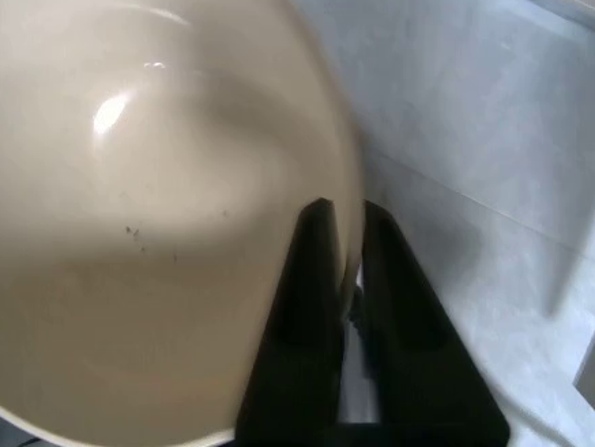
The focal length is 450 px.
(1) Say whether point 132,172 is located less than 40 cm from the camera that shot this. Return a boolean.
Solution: True
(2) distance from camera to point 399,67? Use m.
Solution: Approximately 0.640 m.
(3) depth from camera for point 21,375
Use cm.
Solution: Approximately 14.9 cm.
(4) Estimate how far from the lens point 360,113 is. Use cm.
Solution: Approximately 66.2 cm.
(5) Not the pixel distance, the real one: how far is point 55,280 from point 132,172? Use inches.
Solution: Approximately 1.9 in.
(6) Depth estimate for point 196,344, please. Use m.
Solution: Approximately 0.159 m.
